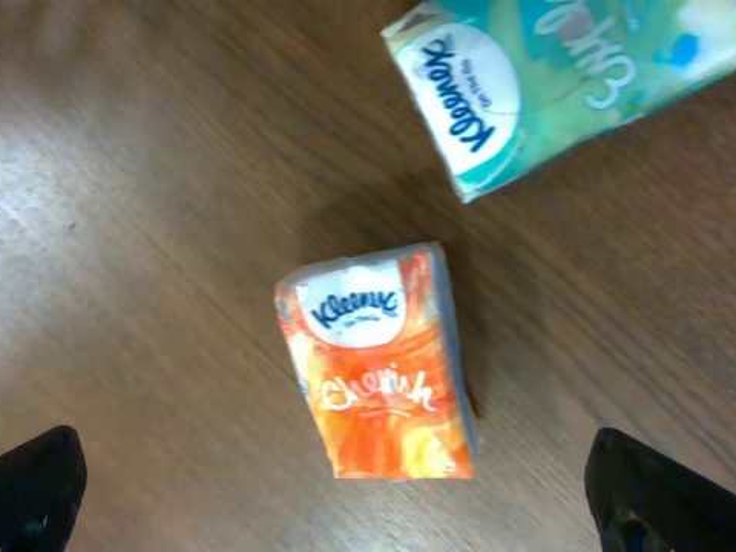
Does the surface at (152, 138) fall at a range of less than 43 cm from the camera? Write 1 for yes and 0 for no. 1
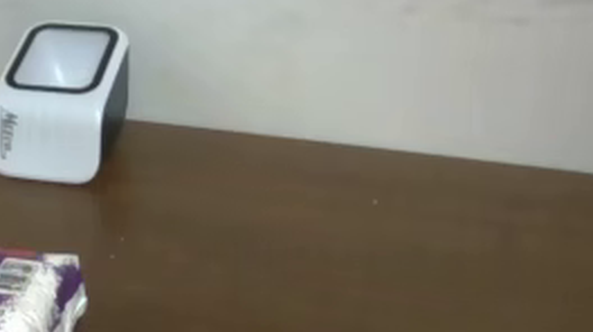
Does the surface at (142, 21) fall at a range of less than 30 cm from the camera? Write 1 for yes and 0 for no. 0
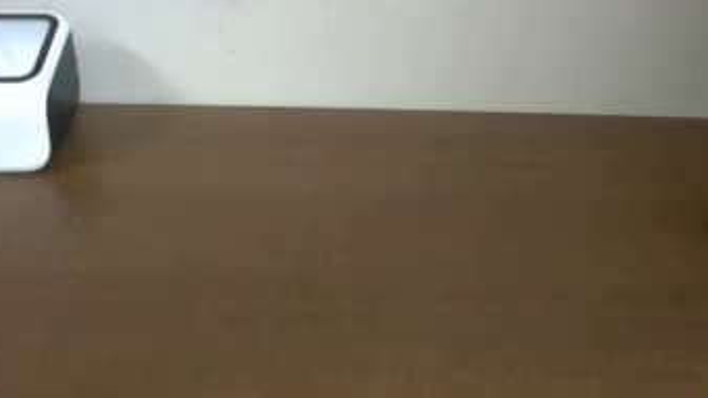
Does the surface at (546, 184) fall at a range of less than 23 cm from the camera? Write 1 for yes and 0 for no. 0
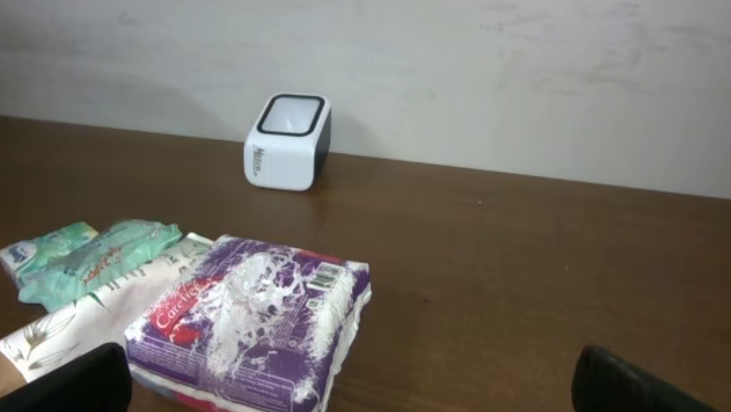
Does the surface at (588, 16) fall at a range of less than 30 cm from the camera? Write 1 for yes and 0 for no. 0
